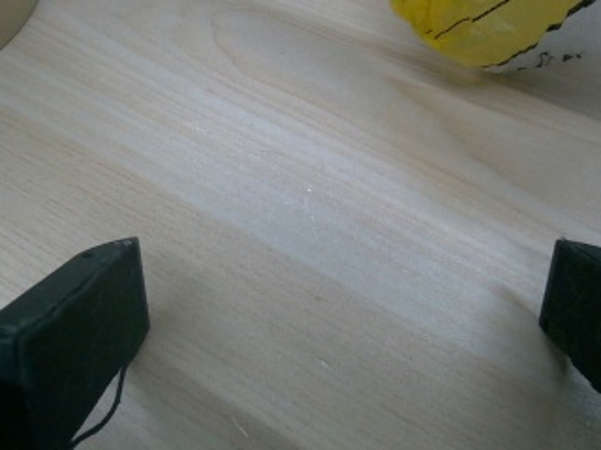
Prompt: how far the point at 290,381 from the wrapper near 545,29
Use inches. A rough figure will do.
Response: Approximately 4 inches

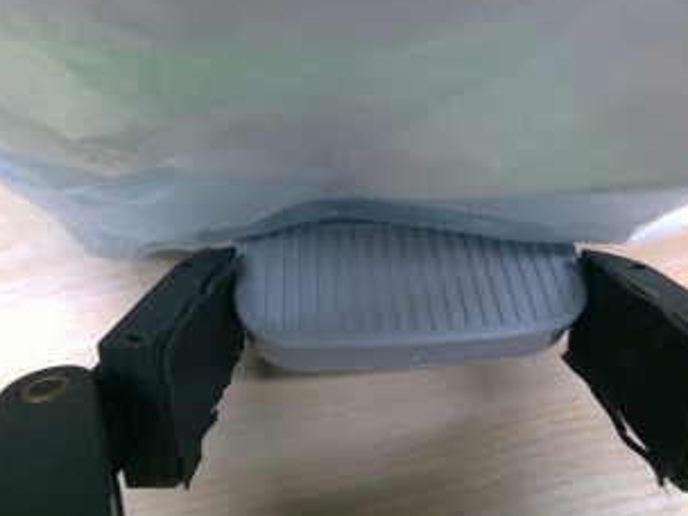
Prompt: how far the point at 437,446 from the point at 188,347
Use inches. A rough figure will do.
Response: Approximately 3 inches

